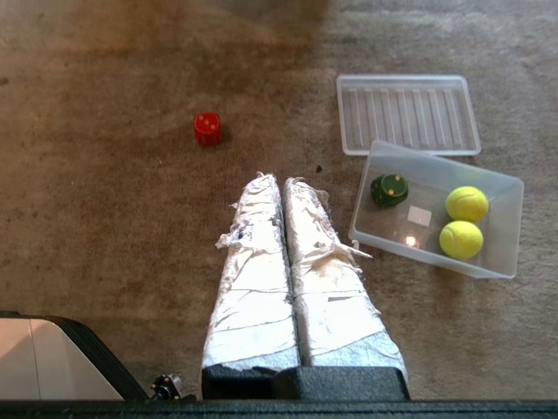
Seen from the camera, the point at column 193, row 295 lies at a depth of 639 mm.
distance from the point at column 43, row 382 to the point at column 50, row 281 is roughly 314 mm
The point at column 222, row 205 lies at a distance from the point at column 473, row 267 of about 434 mm.
